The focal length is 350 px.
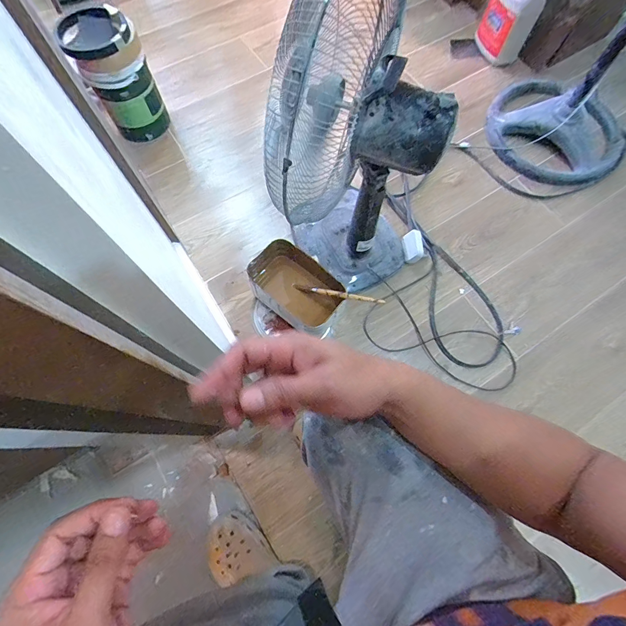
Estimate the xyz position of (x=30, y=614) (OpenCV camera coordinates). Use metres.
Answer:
(-0.162, 0.173, 0.200)

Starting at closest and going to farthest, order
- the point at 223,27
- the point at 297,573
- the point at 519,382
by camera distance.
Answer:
the point at 297,573, the point at 519,382, the point at 223,27

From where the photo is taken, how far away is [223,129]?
3.787ft

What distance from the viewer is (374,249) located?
893 millimetres

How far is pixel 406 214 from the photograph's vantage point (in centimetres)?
99.6

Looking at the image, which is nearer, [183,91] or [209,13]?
[183,91]

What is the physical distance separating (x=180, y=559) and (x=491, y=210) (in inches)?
51.79

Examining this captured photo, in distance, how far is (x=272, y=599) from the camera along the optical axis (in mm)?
594

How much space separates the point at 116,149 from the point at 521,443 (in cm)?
125.3

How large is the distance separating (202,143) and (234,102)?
0.584 ft

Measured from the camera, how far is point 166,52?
1.34 metres

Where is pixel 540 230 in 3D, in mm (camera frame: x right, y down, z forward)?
(743, -271, 1136)

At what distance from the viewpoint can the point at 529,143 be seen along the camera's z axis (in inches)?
45.29

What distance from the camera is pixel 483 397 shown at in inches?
33.64

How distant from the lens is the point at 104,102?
1.02m

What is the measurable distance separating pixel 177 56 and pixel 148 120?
440 millimetres

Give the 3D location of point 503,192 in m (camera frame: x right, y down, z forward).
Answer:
(0.591, -0.372, 1.079)

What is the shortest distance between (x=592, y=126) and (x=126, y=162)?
4.945 ft

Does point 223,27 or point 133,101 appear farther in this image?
point 223,27

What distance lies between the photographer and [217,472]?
30.86 inches

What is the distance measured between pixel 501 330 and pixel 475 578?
678mm

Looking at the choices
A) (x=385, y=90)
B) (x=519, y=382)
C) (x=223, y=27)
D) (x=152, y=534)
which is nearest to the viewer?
(x=152, y=534)

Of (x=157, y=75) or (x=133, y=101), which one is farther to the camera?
(x=157, y=75)
